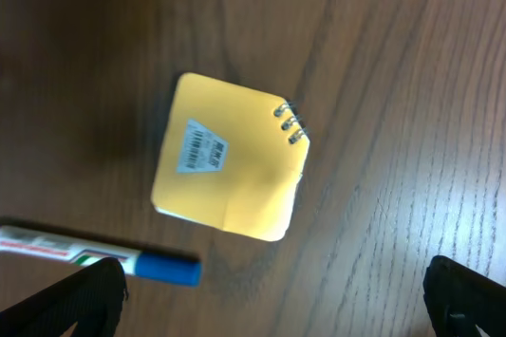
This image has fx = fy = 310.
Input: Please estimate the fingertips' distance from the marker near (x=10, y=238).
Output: 18.7 cm
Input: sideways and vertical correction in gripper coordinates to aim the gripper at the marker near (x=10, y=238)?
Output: left by 16.2 cm and down by 4.6 cm
